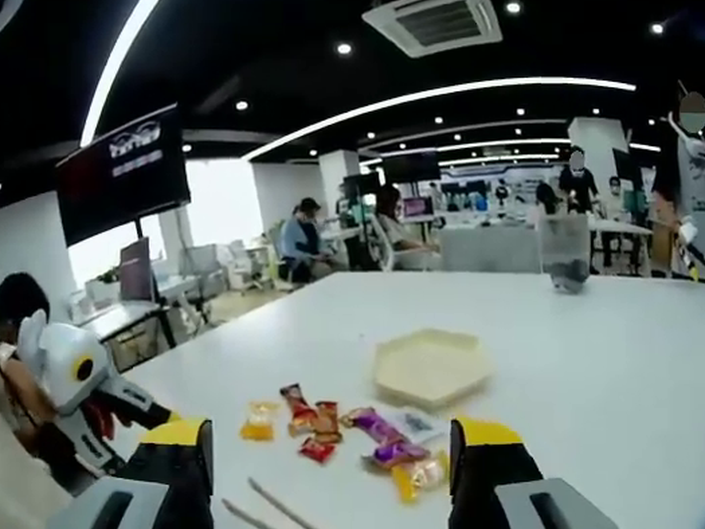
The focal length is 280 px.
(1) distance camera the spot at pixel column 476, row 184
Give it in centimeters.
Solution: The spot at pixel column 476, row 184 sits about 525.4 centimeters away.
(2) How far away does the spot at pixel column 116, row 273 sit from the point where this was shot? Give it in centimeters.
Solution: The spot at pixel column 116, row 273 sits about 197.1 centimeters away.
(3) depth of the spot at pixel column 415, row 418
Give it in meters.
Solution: Roughly 0.337 meters.
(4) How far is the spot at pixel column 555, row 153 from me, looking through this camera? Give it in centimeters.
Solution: I'd estimate 481.3 centimeters.
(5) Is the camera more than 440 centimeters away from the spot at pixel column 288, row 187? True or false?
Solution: true
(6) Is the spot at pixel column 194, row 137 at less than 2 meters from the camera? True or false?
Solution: false
